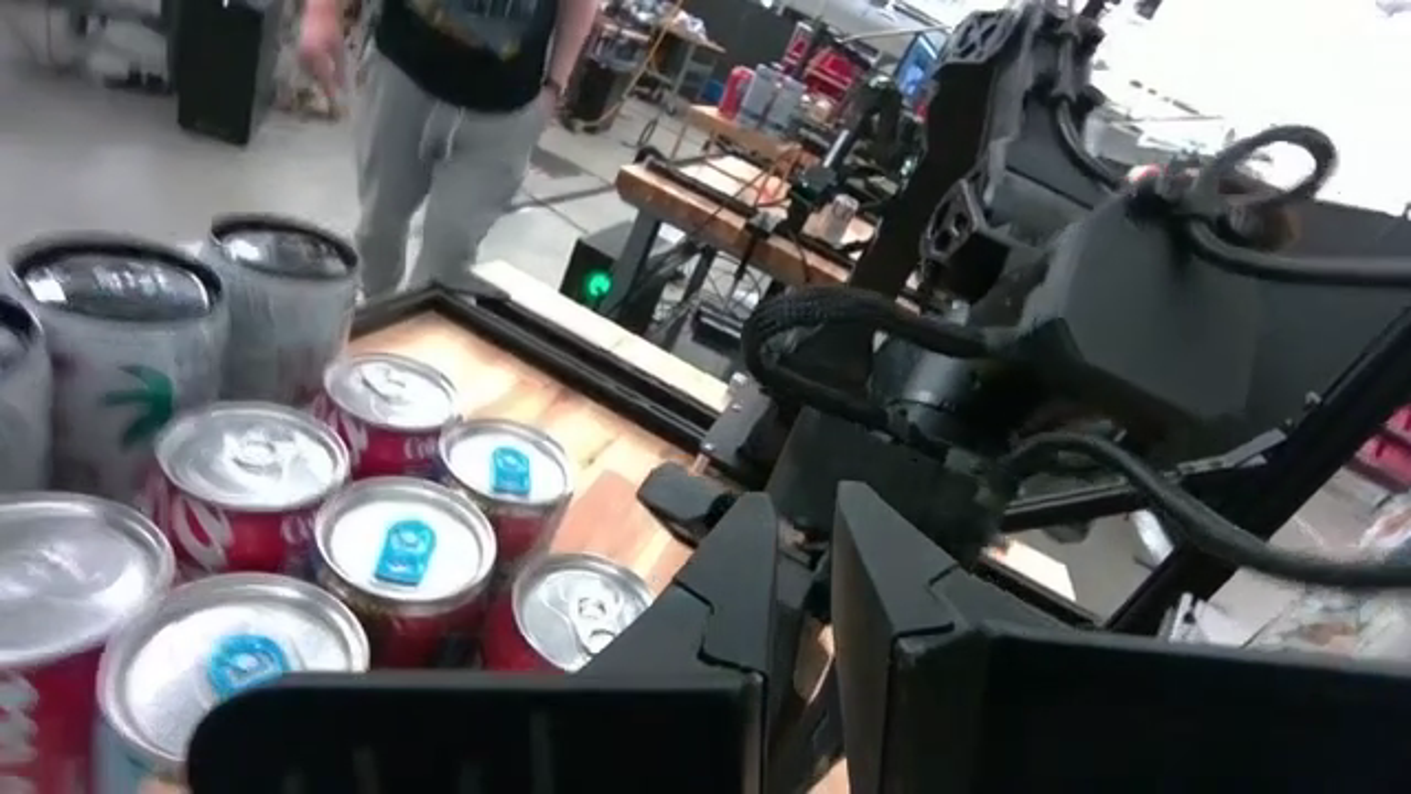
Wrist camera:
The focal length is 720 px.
Which would a lidar pulse from the camera bounce back from sooner: the silver can near x=243, y=627 or the red can near x=384, y=404?

the silver can

Would taping a card over the left half of the image leave the red can near x=384, y=404 mostly uncovered?

no

Measuring in pixels up from the bottom edge of the photo, is the red can near x=384, y=404 at a lesser height than the silver can near x=243, y=627?

no

